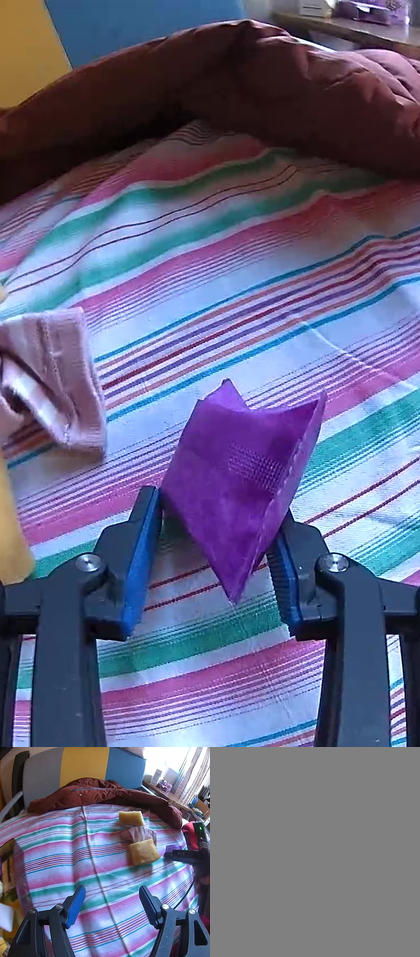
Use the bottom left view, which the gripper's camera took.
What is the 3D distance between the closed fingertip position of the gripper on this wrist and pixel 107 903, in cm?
6.7

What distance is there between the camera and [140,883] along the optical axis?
8.16 inches

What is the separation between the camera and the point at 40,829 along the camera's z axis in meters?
0.257

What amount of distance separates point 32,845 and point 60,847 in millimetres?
90

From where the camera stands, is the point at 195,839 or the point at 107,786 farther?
the point at 107,786

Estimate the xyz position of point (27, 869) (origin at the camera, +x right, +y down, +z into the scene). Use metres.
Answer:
(-0.189, 0.036, 0.183)

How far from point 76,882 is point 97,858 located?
7.2 centimetres

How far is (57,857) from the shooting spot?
215 mm

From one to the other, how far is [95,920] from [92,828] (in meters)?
0.231

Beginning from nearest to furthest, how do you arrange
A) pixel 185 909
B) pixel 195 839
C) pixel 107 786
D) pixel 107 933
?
pixel 107 933 < pixel 185 909 < pixel 195 839 < pixel 107 786

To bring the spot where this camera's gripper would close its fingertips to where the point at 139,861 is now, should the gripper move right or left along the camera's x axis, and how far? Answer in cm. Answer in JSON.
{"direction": "right", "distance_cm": 7.1}

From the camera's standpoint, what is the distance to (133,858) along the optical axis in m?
0.229

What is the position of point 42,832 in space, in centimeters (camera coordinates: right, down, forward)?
(-18.6, -6.0, 25.0)

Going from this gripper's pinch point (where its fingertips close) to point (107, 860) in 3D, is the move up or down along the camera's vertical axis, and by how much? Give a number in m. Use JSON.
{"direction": "up", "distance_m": 0.025}

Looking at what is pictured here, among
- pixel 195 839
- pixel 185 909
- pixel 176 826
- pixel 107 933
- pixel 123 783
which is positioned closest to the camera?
pixel 107 933

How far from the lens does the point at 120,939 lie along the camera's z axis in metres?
0.128

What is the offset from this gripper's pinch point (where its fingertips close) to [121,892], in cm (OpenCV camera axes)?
(2.4, 3.7, 6.1)

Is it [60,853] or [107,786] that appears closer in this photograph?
[60,853]

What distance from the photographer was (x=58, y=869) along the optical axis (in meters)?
0.198

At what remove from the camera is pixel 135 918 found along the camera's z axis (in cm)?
15.6

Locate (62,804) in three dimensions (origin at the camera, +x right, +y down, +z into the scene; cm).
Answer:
(-15.1, -16.7, 29.7)

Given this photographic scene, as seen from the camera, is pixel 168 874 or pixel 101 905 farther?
pixel 168 874

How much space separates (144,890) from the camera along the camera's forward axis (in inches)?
3.81

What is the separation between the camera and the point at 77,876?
199 mm

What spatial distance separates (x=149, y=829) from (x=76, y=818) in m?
0.231

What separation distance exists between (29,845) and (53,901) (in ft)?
0.570

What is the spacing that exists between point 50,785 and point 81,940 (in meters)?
0.969
